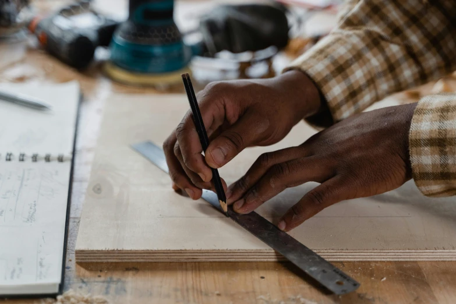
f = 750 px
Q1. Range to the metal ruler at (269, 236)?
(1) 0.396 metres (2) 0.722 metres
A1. 2

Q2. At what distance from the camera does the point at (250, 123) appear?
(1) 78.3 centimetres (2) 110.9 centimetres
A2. 1

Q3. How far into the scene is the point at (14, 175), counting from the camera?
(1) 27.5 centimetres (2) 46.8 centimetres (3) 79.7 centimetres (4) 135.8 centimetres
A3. 3

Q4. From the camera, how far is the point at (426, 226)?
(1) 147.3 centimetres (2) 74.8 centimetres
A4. 2

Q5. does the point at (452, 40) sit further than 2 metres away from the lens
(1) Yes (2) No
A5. 2

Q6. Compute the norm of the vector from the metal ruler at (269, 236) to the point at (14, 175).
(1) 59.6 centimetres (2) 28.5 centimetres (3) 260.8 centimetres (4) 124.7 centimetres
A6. 2

